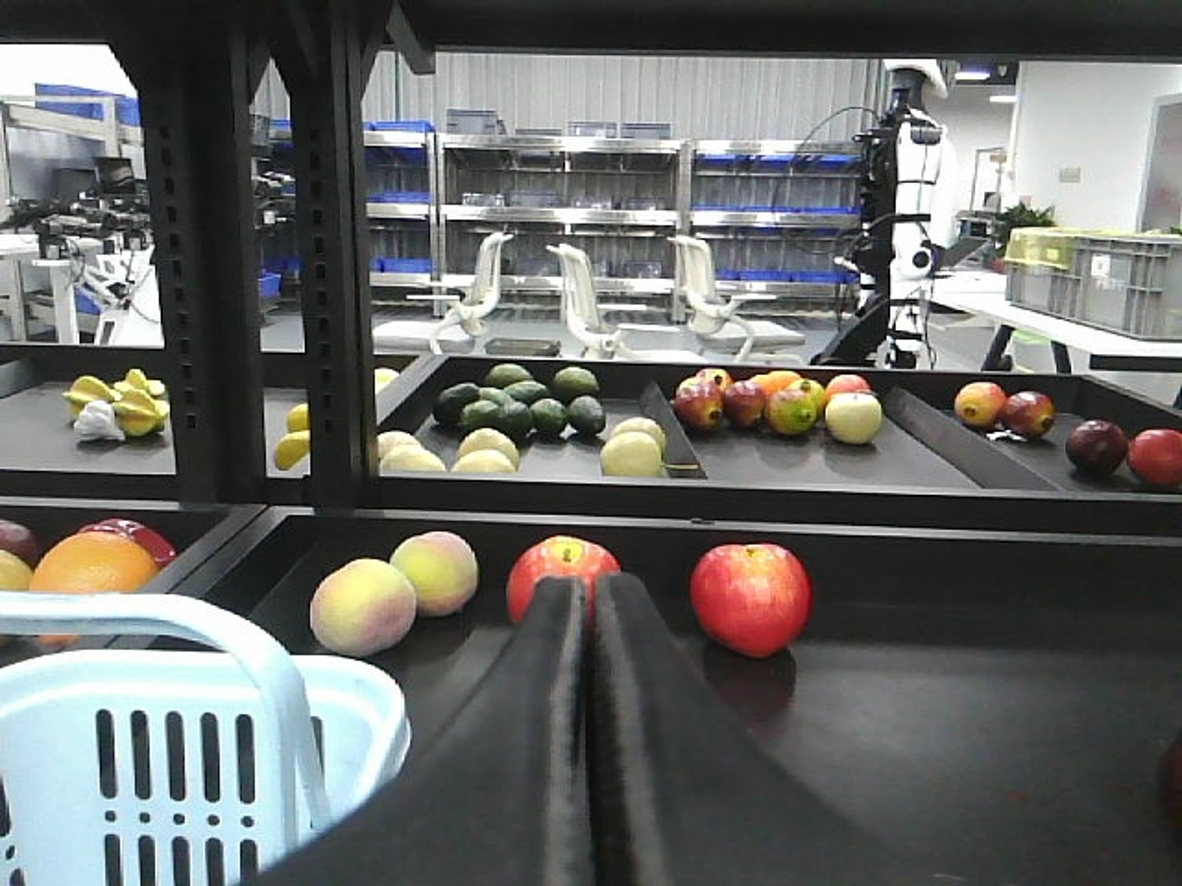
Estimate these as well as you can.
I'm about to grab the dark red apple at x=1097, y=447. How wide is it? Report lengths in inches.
3.0 in.
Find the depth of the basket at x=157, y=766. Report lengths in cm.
43.6 cm.
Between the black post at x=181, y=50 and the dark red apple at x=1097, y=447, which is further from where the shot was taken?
The dark red apple.
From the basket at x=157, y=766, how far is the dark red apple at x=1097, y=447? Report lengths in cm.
120.9 cm.
